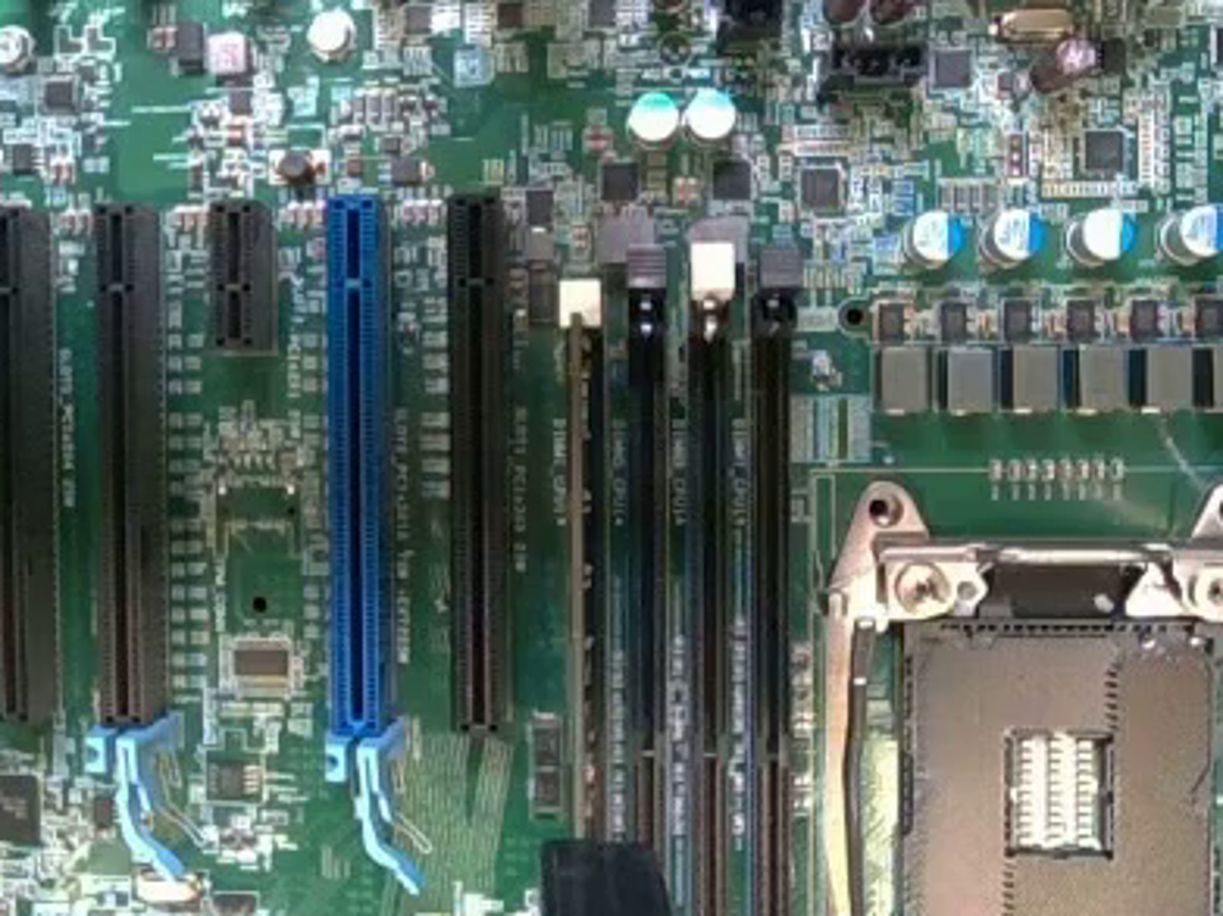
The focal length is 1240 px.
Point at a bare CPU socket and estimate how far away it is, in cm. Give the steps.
Position in the image: (1058, 792)
Edge pixels: (908, 792), (1212, 792)
Span in pixels = 1212 - 908 = 304 px
True span ~ 4.9 cm
Distance from the camera = focal length * true span / span in pixels = 1240 * 4.9 / 304 = 20.0 cm
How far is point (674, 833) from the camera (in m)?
0.209
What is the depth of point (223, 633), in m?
0.219
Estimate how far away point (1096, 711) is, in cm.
20.2
